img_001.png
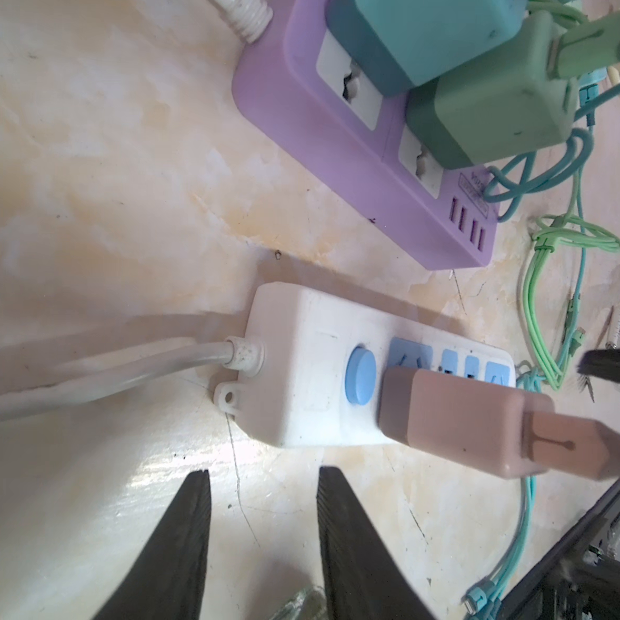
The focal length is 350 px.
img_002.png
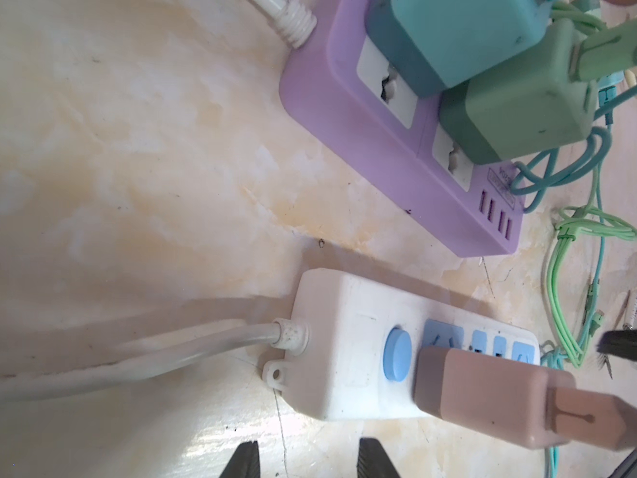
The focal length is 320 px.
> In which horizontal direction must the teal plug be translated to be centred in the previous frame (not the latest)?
left
